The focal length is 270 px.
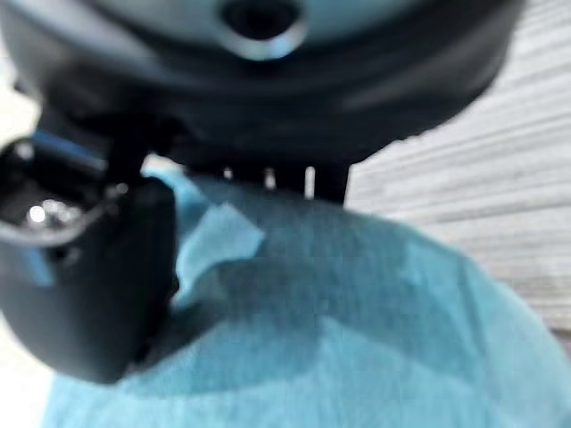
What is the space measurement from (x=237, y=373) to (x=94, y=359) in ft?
0.126

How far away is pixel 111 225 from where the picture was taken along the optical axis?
62mm

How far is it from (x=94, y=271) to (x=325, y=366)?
0.064 metres

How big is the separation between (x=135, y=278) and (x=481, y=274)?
0.354ft

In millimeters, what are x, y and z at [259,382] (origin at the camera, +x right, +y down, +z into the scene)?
(-7, 44, 75)

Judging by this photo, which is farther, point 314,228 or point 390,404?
point 314,228

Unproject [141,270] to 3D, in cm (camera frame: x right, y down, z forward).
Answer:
(-3.9, 1.3, 7.2)

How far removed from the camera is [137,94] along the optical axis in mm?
54

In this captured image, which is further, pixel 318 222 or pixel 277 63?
pixel 318 222

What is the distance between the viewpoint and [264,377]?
0.075 meters

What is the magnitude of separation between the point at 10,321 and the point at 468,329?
12.6 centimetres

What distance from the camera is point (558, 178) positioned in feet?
1.273

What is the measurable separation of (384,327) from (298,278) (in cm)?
3.0

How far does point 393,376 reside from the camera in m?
0.075

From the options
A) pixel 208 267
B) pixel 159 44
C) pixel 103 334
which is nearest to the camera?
pixel 159 44

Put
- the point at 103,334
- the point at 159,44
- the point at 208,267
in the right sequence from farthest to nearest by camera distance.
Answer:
the point at 208,267 → the point at 103,334 → the point at 159,44

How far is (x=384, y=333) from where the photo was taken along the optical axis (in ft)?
0.264

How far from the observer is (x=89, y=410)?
0.076m

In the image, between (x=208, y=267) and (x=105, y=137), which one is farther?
(x=208, y=267)

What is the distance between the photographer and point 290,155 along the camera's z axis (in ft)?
0.244

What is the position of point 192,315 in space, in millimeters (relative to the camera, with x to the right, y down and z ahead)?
(-29, 29, 85)

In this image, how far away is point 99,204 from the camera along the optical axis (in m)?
0.061
